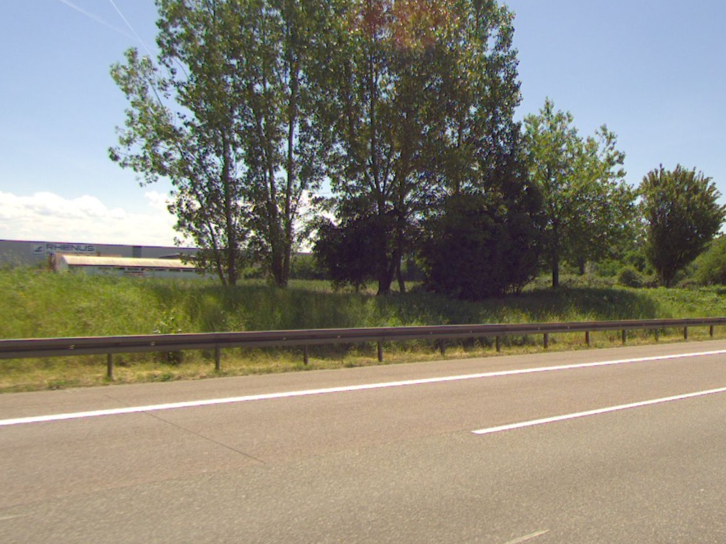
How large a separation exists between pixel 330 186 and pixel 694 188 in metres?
22.4

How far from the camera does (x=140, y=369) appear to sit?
44.8 feet

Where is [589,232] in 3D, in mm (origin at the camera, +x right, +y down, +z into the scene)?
(9612, -1612, 28005)

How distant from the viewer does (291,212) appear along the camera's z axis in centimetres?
2427

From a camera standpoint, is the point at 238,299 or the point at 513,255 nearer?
the point at 238,299

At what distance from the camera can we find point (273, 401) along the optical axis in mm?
9659

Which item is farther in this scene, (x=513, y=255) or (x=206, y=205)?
(x=513, y=255)

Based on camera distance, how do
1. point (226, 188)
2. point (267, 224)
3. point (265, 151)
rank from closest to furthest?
point (265, 151) < point (226, 188) < point (267, 224)

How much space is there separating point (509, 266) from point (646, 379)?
15306 millimetres

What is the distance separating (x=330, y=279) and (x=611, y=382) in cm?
1467

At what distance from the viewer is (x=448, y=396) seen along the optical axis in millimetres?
9872

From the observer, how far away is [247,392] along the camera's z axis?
10.6m

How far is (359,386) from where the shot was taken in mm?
11647

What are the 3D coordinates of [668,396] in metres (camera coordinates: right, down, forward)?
(4.52, 1.77, 9.61)

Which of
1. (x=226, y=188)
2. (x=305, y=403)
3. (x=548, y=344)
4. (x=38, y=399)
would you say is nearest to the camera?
(x=305, y=403)

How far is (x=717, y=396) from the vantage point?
964cm

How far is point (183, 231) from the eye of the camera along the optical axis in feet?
81.2

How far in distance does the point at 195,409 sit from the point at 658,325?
1776cm

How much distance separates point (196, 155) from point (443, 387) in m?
15.1

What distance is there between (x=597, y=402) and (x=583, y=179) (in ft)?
67.1

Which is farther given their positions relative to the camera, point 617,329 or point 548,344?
point 617,329

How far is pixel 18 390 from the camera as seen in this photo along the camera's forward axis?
11.1 meters

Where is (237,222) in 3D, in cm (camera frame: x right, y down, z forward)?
(-406, -155, 2295)
